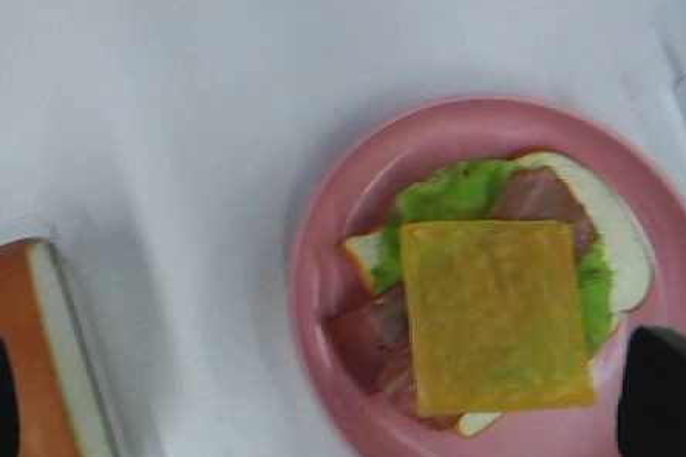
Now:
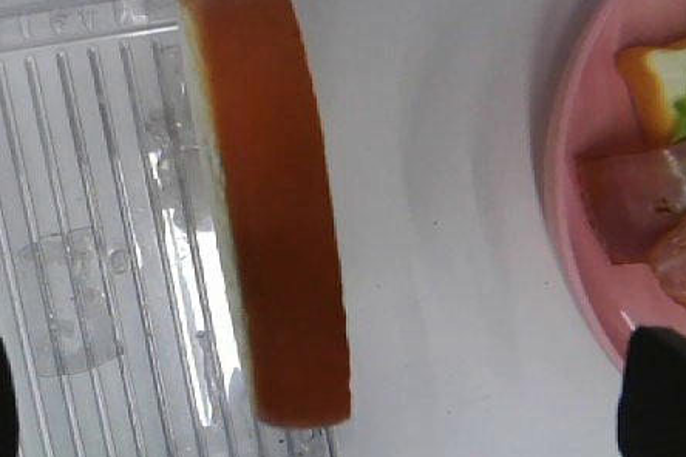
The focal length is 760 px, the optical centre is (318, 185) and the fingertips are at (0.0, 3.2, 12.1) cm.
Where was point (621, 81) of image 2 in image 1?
[346, 262]
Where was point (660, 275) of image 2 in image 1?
[389, 396]
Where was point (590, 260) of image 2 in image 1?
[346, 395]
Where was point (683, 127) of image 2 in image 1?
[379, 286]
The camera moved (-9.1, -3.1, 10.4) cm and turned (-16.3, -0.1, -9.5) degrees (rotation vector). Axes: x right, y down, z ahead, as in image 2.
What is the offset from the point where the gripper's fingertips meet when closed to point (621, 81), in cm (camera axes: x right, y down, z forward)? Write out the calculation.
Same point in image 1: (346, 262)
Lens distortion: small
Without the rotation = (346, 262) rotated by (16.3, 0.1, 9.5) degrees = (353, 49)
Parallax in x = 353 - 621 = -268 px
Pixels from centre = 353 - 318 = 35 px
Depth = (focal length × move right - pixels from centre × move ahead) / parallax = (760 × (-9.1) - 35 × 10.4) / (-268) = (-6916 - 364) / (-268) = -7280 / (-268) = 27.2 cm
Right of the camera = (x - centre x) × depth / focal length = (621 - 318) × 27.2 / 760 = 10.8 cm
Down from the camera = (y - centre y) × depth / focal length = (81 - 185) × 27.2 / 760 = -3.7 cm
From the fingertips = (right, down, depth) - fingertips = (10.8, -3.7, 27.2) - (0.0, 3.2, 12.1) = (10.8, -6.9, 15.1) cm
Would the fingertips close on that exact spot? no
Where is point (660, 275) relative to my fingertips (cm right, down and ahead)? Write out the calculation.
Same point in image 1: (389, 396)
Lens distortion: small
Without the rotation = (389, 396) rotated by (16.3, 0.1, 9.5) degrees = (371, 184)
Parallax in x = 371 - 660 = -289 px
Pixels from centre = 371 - 318 = 53 px
Depth = (focal length × move right - pixels from centre × move ahead) / parallax = (760 × (-9.1) - 53 × 10.4) / (-289) = (-6916 - 551.2) / (-289) = -7467.2 / (-289) = 25.8 cm
Right of the camera = (x - centre x) × depth / focal length = (660 - 318) × 25.8 / 760 = 11.6 cm
Down from the camera = (y - centre y) × depth / focal length = (275 - 185) × 25.8 / 760 = 3.1 cm
From the fingertips = (right, down, depth) - fingertips = (11.6, 3.1, 25.8) - (0.0, 3.2, 12.1) = (11.6, -0.1, 13.7) cm
Would the fingertips close on that exact spot? no
